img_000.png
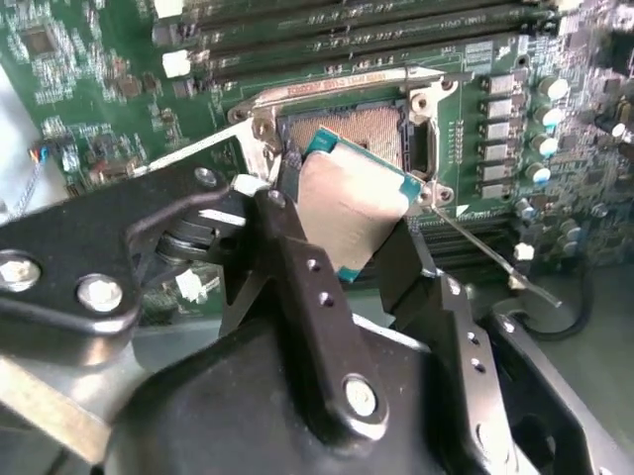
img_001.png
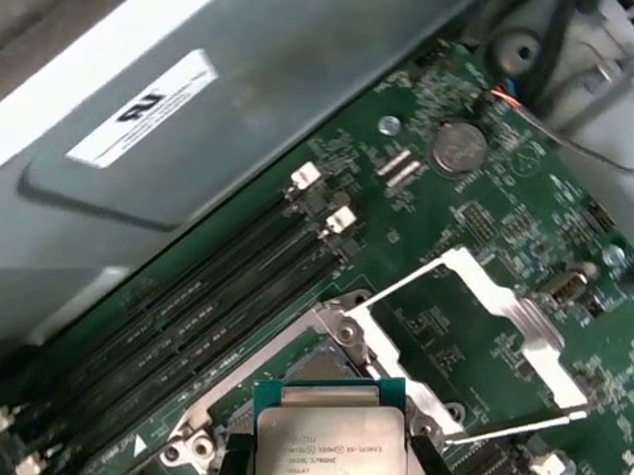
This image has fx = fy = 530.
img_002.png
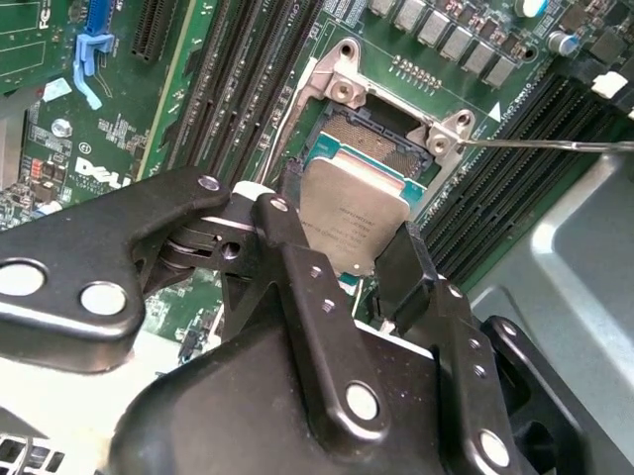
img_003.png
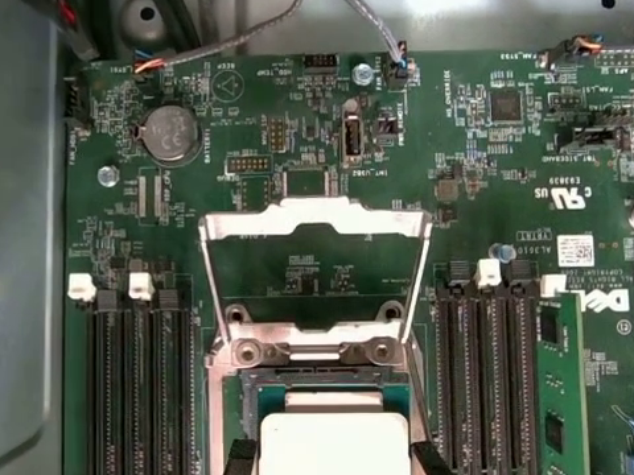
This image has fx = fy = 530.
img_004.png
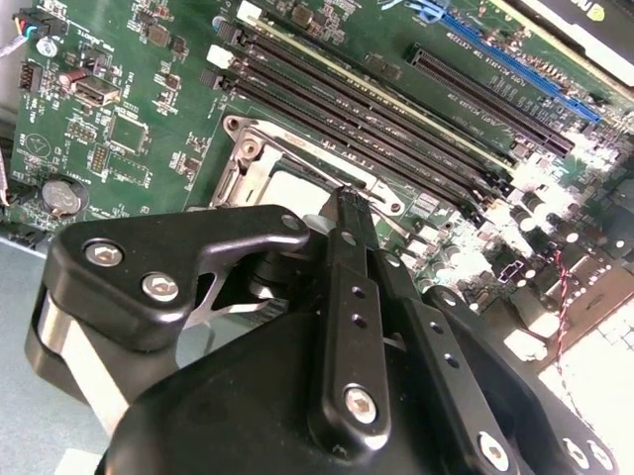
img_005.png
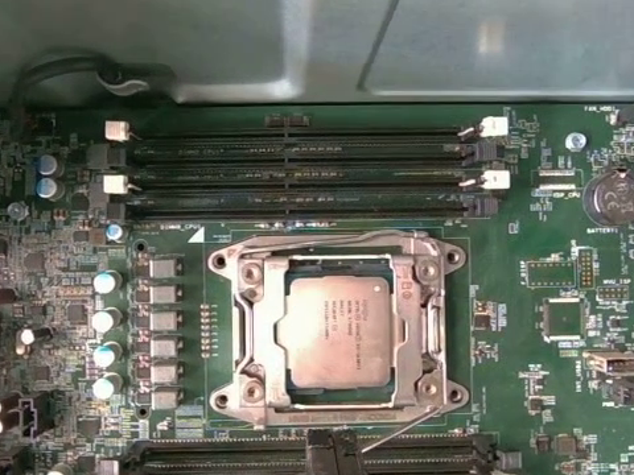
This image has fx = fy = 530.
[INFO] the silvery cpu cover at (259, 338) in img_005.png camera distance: 20.3 cm
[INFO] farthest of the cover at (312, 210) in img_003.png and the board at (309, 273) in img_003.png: The board
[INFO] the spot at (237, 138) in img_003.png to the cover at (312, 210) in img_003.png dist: 7.1 cm
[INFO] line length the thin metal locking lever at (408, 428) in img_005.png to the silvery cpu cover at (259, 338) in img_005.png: 7.0 cm
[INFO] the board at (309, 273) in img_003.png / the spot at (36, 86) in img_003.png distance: 11.5 cm
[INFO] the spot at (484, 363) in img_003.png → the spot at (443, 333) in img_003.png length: 1.7 cm
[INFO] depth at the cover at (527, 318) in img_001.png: 14.9 cm
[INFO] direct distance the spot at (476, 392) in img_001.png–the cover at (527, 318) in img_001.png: 6.6 cm
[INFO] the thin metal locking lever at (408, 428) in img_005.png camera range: 21.1 cm
